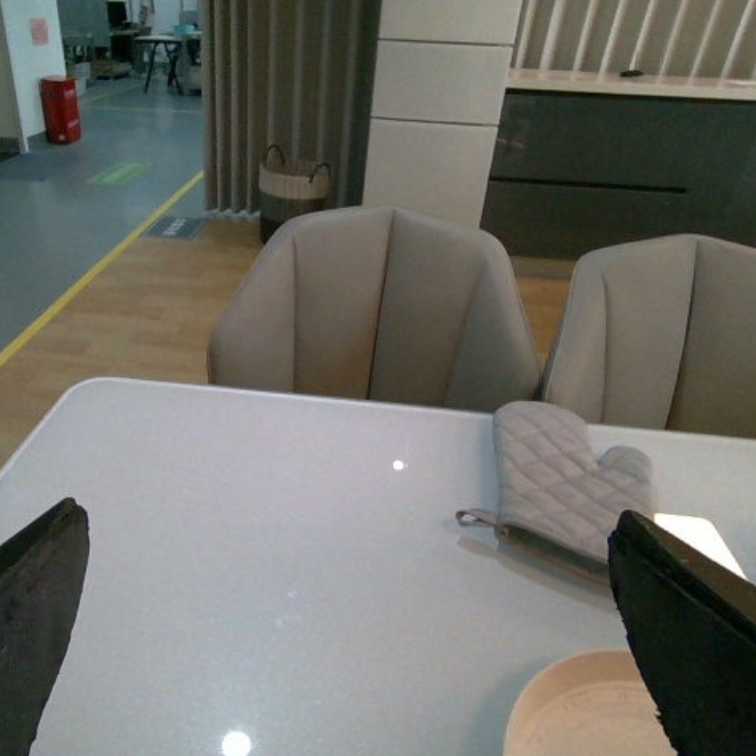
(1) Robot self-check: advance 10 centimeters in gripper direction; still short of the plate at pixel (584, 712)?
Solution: Yep
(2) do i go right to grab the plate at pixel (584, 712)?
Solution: Yep
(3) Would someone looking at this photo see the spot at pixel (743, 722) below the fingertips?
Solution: Yep
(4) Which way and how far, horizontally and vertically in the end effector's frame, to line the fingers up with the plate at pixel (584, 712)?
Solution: 19.4 centimeters to the right; 33.5 centimeters down
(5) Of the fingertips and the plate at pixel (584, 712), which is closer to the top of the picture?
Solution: The fingertips
